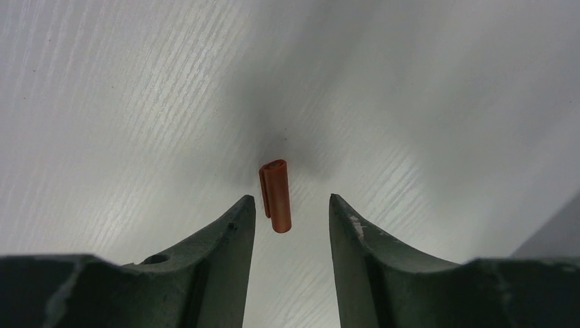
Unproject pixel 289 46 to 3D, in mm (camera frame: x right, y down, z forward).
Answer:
(-2, -52, 129)

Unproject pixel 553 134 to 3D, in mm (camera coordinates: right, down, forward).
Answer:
(143, -17, 162)

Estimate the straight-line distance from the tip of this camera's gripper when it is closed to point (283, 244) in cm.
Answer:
4.3

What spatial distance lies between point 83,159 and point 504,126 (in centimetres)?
21.8

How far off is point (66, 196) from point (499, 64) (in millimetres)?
229

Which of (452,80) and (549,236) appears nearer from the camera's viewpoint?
(452,80)

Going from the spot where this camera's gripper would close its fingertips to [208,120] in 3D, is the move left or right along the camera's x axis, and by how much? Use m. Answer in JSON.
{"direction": "left", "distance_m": 0.039}

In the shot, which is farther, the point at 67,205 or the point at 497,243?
the point at 497,243

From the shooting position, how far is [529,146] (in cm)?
16.3

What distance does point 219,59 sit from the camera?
0.424 feet

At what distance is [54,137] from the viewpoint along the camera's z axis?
13.9cm

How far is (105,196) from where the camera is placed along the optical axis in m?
0.156

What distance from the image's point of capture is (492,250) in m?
0.198

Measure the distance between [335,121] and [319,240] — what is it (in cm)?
7.6

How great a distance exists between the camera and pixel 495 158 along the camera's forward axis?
16.5 centimetres

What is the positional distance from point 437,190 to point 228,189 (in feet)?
0.392

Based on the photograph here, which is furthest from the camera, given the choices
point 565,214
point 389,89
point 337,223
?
point 565,214

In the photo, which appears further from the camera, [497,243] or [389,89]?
[497,243]

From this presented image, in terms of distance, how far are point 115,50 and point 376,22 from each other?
0.369ft

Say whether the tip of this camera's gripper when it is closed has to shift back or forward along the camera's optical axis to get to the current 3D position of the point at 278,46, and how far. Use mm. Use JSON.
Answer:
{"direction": "back", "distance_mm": 20}

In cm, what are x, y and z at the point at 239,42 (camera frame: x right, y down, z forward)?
(-2.4, -5.3, 12.7)

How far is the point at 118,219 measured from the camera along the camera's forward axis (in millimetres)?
163

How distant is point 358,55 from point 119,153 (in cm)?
12.4

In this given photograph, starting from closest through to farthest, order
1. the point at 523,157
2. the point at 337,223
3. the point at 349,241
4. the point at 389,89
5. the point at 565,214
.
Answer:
the point at 349,241 → the point at 337,223 → the point at 389,89 → the point at 523,157 → the point at 565,214

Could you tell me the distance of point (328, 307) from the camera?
20.9cm

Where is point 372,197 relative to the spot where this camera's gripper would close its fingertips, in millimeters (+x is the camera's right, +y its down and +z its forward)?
(47, 0, 21)

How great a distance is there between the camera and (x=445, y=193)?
172mm
